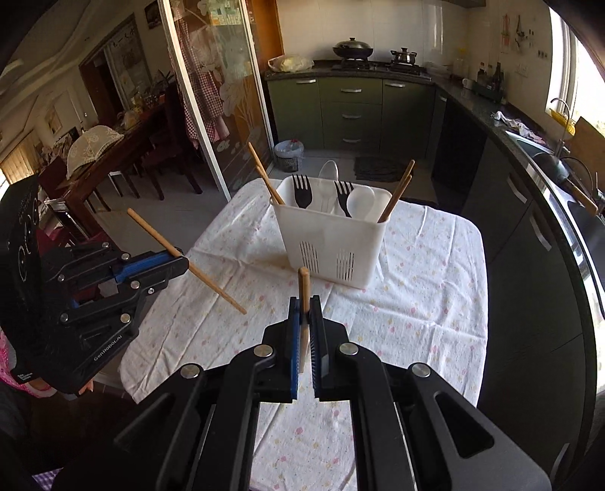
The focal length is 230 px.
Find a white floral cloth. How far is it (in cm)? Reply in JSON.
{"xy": [423, 309], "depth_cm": 32.6}
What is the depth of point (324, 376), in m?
0.073
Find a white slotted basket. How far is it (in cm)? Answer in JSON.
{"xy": [339, 247], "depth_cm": 29.9}
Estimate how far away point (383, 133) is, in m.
1.624
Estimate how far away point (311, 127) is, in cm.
174.4
